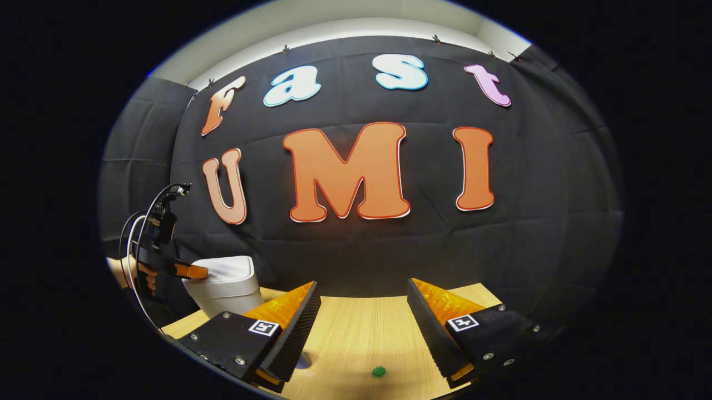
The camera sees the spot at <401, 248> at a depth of 25.7 in.
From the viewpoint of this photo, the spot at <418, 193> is 24.3 in away.
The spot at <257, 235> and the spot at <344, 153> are 21.4 in apart.
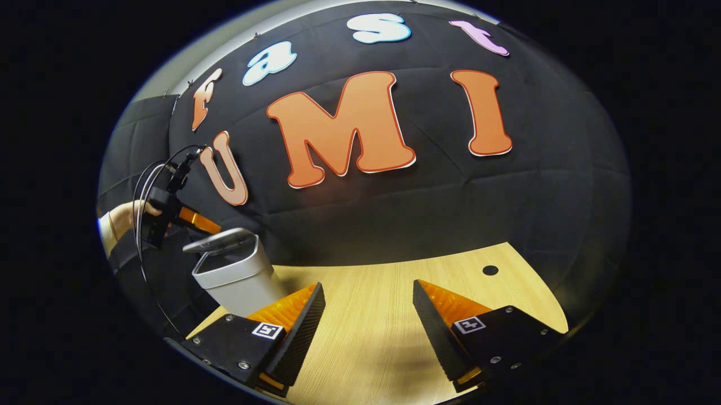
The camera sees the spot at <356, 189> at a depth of 23.5 in.
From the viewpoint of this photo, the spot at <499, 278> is 17.3 in away.
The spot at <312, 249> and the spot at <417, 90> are 31.0 in apart.
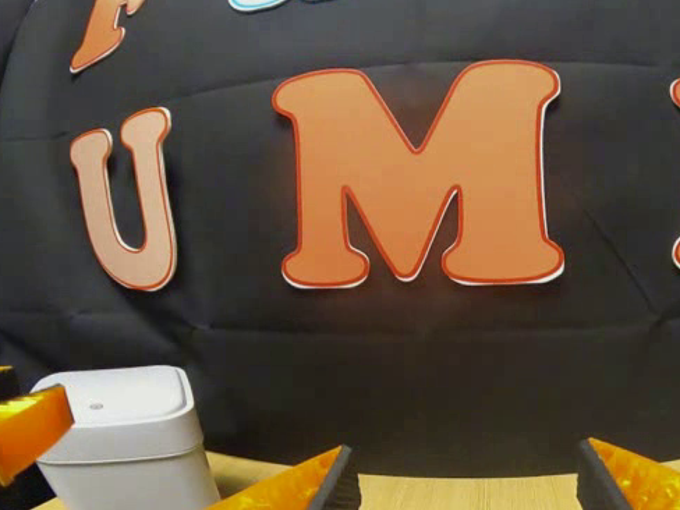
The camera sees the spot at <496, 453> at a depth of 26.9 in.
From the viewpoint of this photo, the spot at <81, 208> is 33.8 in away.
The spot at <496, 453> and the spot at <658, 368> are 13.1 in apart.
